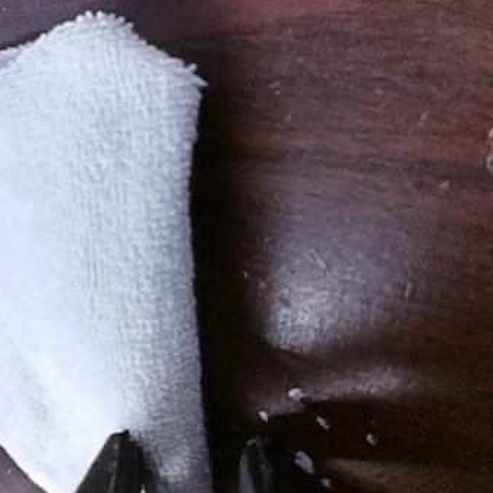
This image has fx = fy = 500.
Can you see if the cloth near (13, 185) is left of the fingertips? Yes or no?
Yes.
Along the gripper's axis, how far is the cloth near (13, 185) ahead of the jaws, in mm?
30
